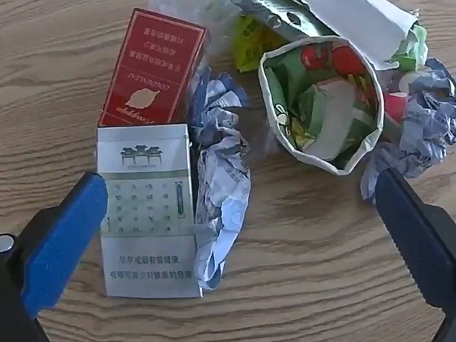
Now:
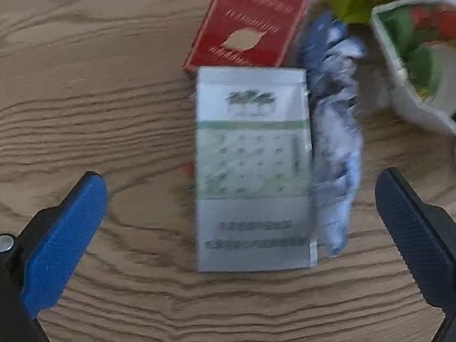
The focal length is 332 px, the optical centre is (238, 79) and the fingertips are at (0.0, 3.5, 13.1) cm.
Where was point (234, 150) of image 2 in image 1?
[128, 196]
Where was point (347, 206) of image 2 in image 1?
[225, 245]
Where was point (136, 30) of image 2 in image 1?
[72, 91]
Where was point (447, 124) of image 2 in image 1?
[326, 166]
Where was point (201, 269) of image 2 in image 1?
[111, 295]
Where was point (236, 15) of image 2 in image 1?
[136, 77]
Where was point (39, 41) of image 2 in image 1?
out of view
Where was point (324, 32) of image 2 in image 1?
[204, 87]
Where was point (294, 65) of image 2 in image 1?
[182, 119]
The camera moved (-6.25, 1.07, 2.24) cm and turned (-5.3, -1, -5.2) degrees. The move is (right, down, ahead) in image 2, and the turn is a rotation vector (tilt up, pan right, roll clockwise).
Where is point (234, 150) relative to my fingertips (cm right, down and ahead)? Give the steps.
In image 1: (128, 196)
Lens distortion: too large to triangulate
Depth: about 15.8 cm
Right of the camera = (x - centre x) * depth / focal length = (234 - 238) * 15.8 / 332 = -0.2 cm
Down from the camera = (y - centre y) * depth / focal length = (150 - 79) * 15.8 / 332 = 3.4 cm
Offset = (right, down, depth) - fingertips = (-0.2, 3.4, 15.8) - (0.0, 3.5, 13.1) = (-0.2, -0.1, 2.7) cm
Would closing now pinch that exact spot? no
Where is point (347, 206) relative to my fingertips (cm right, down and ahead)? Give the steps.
In image 1: (225, 245)
Lens distortion: too large to triangulate
Depth: about 14.2 cm
Right of the camera: about 5.1 cm
Down from the camera: about 6.0 cm
Offset = (right, down, depth) - fingertips = (5.1, 6.0, 14.2) - (0.0, 3.5, 13.1) = (5.1, 2.5, 1.1) cm
Would closing now pinch that exact spot? no
